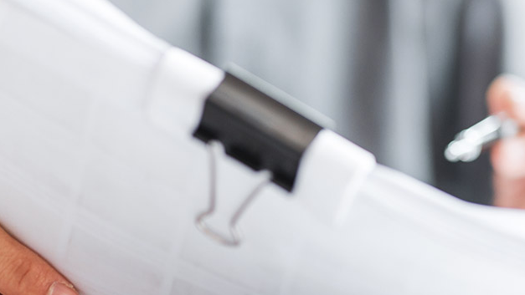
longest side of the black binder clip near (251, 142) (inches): 2.3
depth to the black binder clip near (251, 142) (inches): 16.7
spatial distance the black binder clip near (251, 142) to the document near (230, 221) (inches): 1.6
